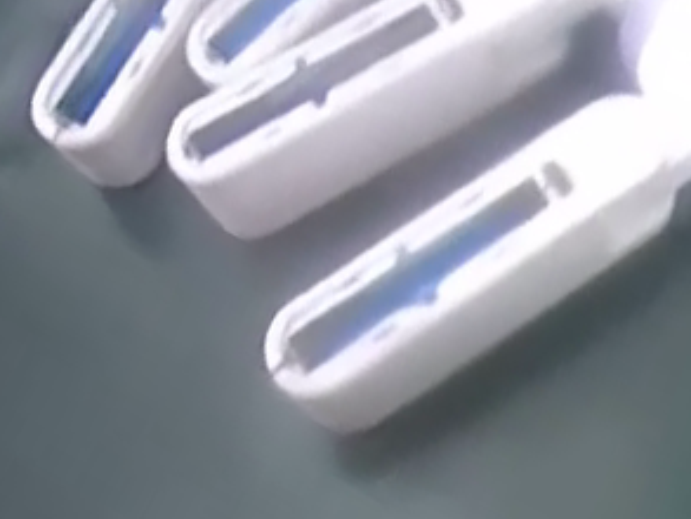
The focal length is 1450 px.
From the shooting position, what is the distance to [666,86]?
0.334 meters

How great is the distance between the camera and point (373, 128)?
1.193 ft

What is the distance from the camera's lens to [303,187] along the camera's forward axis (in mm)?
370

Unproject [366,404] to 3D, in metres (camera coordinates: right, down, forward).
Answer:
(0.005, 0.033, 0.339)

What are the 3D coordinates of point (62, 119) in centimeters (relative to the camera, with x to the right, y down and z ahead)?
(-6.7, -3.4, 36.0)

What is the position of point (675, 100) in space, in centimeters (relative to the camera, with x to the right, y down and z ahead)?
(7.7, -3.7, 33.2)

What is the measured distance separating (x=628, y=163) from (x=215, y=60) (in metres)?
0.105

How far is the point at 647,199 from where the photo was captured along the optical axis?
0.340m

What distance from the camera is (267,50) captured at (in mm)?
356

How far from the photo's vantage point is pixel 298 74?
35.1cm

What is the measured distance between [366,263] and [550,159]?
0.048 m

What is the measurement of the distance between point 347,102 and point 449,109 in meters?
0.033

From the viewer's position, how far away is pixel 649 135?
13.02 inches

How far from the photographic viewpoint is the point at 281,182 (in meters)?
0.364

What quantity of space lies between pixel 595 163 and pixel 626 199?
12mm

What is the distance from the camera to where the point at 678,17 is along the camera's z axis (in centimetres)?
33.2

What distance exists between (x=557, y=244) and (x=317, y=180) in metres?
0.071
